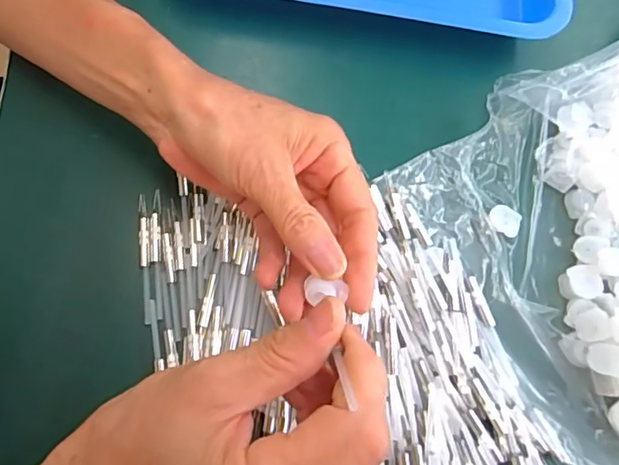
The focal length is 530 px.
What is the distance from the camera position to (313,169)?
0.258m

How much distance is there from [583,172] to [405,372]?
6.82 inches

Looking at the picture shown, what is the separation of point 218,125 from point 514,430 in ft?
0.742

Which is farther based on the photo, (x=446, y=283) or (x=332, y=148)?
(x=446, y=283)

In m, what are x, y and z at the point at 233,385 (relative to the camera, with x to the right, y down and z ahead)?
(-0.029, 0.053, 0.202)

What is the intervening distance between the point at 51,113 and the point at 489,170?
286mm

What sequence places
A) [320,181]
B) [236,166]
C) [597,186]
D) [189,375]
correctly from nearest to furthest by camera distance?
[189,375] < [236,166] < [320,181] < [597,186]

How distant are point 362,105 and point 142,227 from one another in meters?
0.182

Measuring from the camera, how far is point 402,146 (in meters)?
0.393

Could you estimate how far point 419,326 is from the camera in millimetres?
317

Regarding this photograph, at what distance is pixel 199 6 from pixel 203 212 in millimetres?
152

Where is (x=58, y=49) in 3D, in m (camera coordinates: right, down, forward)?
(-0.143, -0.104, 0.272)

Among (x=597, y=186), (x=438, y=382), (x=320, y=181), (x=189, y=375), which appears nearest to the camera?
(x=189, y=375)

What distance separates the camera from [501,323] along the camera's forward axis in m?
0.333

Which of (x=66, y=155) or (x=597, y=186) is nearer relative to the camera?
(x=66, y=155)

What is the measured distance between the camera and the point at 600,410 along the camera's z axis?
0.339 metres

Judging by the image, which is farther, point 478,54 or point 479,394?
point 478,54

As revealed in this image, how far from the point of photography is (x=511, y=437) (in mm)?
316

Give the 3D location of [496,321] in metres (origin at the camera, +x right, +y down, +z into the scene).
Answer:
(0.105, 0.046, 0.332)

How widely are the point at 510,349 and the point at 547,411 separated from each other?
1.42 inches

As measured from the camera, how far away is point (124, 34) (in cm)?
25.3

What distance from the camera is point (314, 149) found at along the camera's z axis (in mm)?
251

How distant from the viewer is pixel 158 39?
0.821ft
